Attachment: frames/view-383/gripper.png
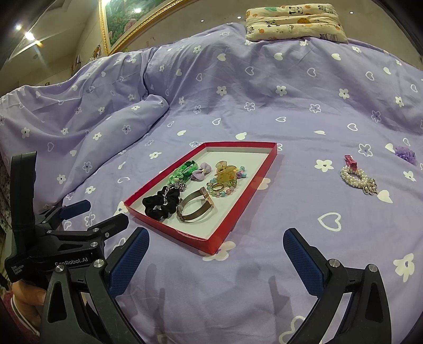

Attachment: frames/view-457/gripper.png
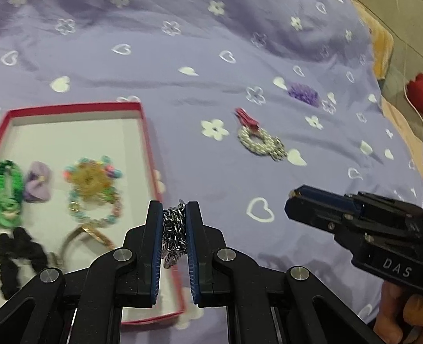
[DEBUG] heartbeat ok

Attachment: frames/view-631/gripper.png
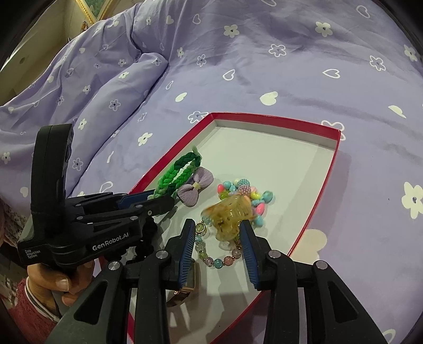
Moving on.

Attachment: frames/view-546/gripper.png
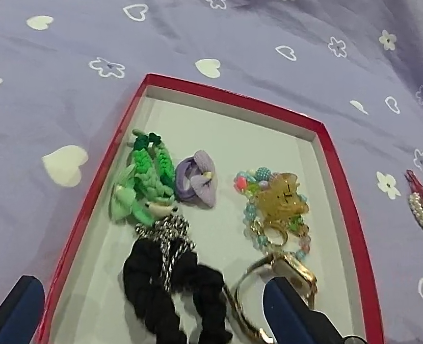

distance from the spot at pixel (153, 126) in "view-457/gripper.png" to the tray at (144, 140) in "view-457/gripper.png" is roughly 51 millimetres
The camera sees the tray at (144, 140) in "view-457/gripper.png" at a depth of 301 millimetres.
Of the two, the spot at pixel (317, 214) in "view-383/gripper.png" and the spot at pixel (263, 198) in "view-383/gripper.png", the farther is the spot at pixel (263, 198) in "view-383/gripper.png".
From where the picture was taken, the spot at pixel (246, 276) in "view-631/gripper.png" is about 115 millimetres away.
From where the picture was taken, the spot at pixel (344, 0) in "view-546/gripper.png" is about 521 millimetres away.
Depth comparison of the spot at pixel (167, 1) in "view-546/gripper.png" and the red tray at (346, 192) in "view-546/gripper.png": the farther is the spot at pixel (167, 1) in "view-546/gripper.png".
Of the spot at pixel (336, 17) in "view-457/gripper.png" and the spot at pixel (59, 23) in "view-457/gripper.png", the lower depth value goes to the spot at pixel (59, 23) in "view-457/gripper.png".
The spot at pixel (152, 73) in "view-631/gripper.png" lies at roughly 501 millimetres from the camera.
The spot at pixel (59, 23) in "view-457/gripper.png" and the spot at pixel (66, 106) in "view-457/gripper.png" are 248 millimetres apart.
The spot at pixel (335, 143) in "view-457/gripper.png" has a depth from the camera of 444 millimetres.
